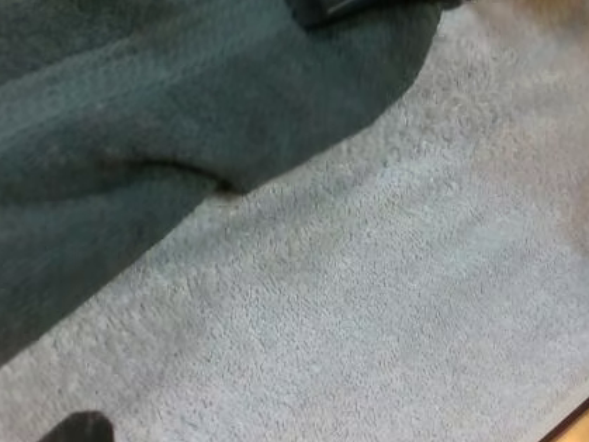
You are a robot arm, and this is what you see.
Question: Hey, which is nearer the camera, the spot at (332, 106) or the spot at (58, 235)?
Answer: spot at (58, 235)

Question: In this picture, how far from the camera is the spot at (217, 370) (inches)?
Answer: 12.9

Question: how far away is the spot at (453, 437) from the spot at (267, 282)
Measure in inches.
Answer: 4.2

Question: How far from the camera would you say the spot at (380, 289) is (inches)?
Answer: 14.7

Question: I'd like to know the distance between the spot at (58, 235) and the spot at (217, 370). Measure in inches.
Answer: 3.0

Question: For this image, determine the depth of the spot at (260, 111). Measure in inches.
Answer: 14.2

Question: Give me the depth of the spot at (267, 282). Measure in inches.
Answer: 13.8

